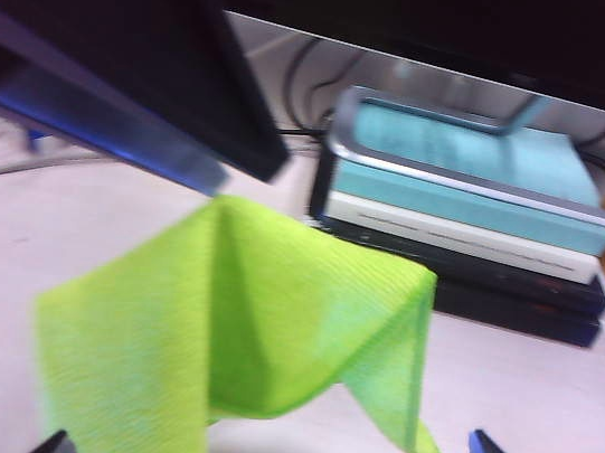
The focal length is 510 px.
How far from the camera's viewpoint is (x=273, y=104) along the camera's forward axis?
63.4 cm

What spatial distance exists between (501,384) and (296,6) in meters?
0.35

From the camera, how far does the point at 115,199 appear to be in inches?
19.55

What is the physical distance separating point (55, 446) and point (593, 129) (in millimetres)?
666

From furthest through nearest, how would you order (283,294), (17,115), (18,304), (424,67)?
(424,67) > (18,304) > (283,294) > (17,115)

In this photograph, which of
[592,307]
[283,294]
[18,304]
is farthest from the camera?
[592,307]

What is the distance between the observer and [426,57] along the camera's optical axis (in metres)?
0.42

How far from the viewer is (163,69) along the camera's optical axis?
0.11m

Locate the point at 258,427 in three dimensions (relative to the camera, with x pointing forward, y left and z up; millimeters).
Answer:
(346, 30, -137)

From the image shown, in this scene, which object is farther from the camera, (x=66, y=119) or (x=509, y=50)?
(x=509, y=50)

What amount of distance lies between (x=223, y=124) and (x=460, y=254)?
378 mm

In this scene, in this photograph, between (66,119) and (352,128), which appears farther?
(352,128)

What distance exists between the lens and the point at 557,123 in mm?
605

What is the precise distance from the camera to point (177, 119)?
116 millimetres

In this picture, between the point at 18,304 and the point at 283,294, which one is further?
the point at 18,304

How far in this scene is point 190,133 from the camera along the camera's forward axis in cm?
12.0

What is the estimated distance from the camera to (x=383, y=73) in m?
0.58

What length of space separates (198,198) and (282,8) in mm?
203

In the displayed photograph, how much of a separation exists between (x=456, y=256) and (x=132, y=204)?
1.015 feet

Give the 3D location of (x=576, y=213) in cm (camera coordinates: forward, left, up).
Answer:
(45.1, -24.5, 1.2)

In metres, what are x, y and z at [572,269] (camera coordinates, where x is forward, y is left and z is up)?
(0.456, -0.245, -0.039)

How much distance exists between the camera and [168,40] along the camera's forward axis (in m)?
0.12

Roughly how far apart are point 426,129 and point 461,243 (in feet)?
0.45
